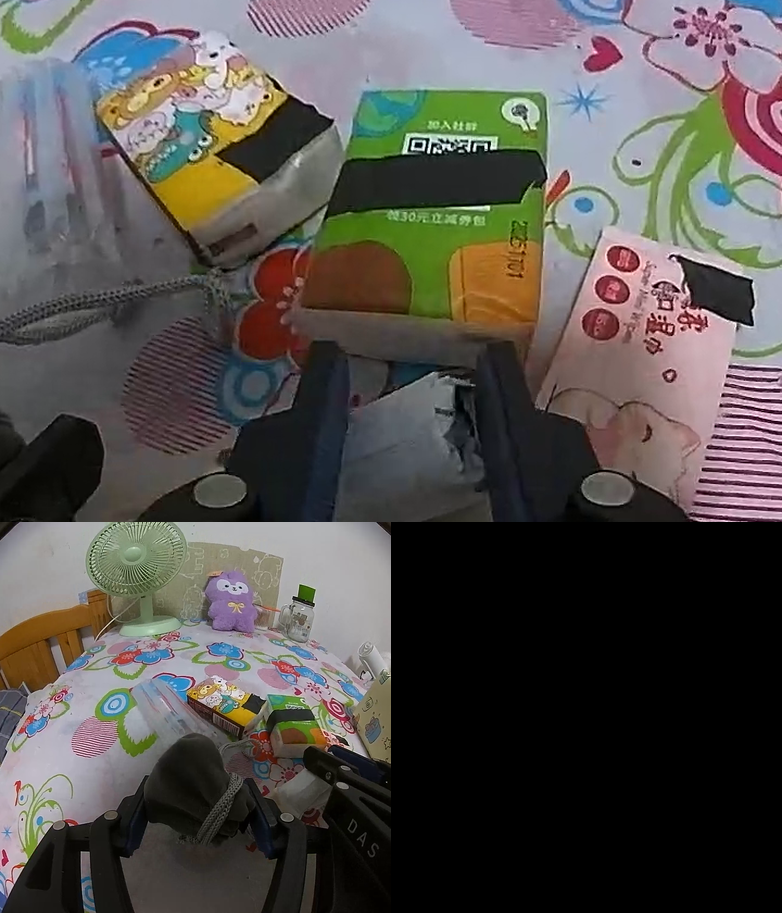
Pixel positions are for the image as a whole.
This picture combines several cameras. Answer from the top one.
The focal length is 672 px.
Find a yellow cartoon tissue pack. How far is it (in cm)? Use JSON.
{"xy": [210, 135], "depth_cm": 18.2}
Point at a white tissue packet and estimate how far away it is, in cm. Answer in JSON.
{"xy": [406, 461], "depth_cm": 10.7}
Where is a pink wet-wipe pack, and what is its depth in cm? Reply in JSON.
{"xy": [644, 341], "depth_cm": 14.4}
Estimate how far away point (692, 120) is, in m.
0.20
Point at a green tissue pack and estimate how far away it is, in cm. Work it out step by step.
Position in the image: (433, 227)
Endpoints: (325, 219), (541, 231)
Size in pixels = √((541 − 325)² + (231 − 219)²) = 216 px
True size ≈ 5.1 cm
Depth = focal length × true size / size in pixels = 672 × 5.1 / 216 = 15.9 cm
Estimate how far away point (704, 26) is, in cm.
23.7
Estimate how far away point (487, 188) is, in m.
0.16
